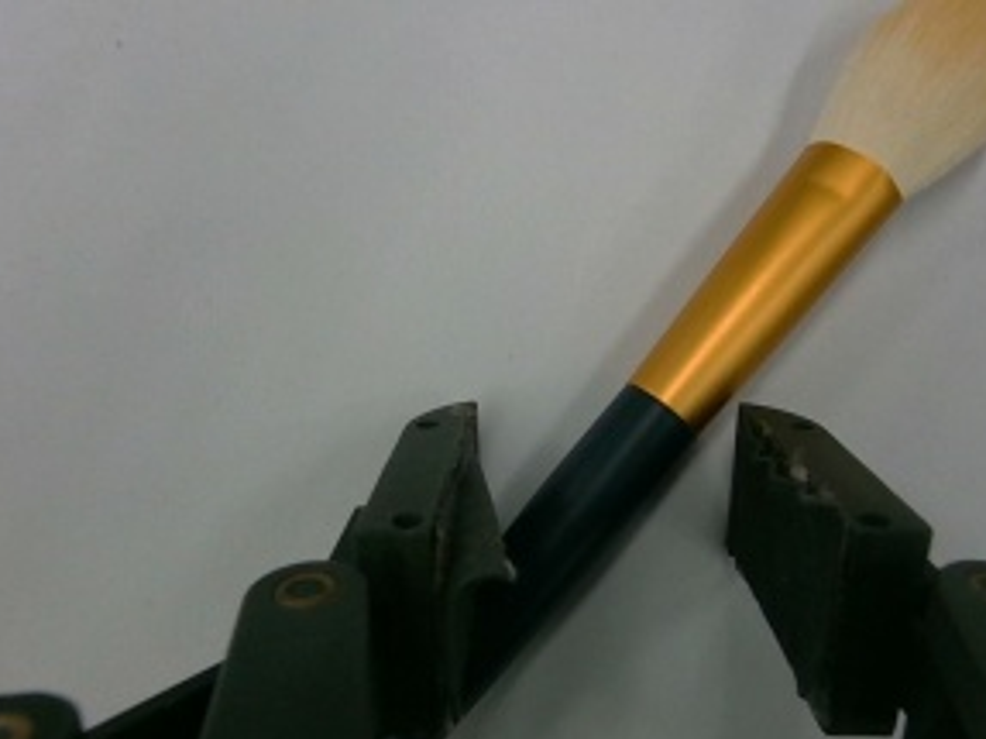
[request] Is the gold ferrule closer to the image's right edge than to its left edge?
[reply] Yes
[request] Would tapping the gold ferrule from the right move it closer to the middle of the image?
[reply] Yes
